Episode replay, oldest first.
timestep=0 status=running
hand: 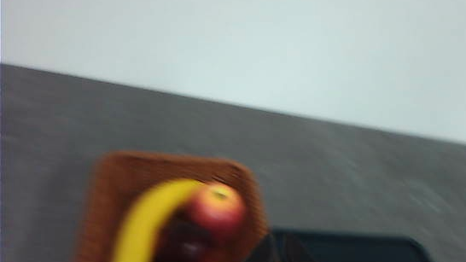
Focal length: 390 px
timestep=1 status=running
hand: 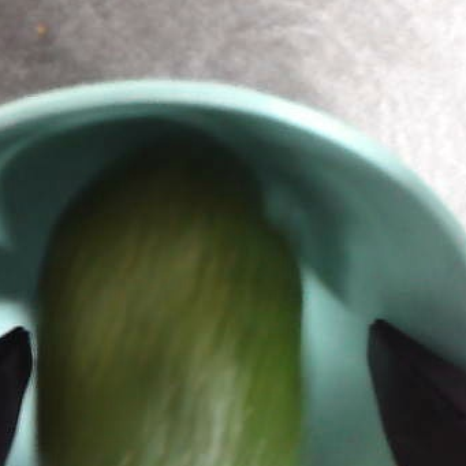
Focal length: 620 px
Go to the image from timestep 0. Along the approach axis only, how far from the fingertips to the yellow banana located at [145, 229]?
26.1 centimetres
